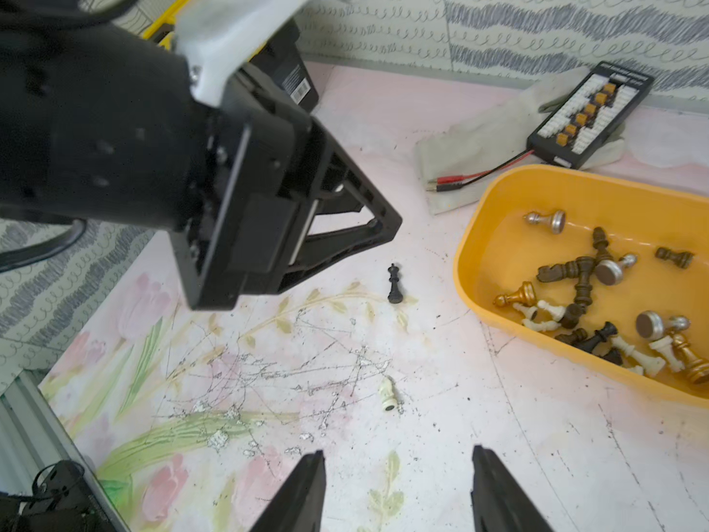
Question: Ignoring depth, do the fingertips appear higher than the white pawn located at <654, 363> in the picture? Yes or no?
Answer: No

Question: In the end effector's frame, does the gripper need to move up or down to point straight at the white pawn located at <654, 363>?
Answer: Down

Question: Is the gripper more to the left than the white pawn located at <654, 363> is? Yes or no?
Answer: Yes

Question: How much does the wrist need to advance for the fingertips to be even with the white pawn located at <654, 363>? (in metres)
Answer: Approximately 0.159 m

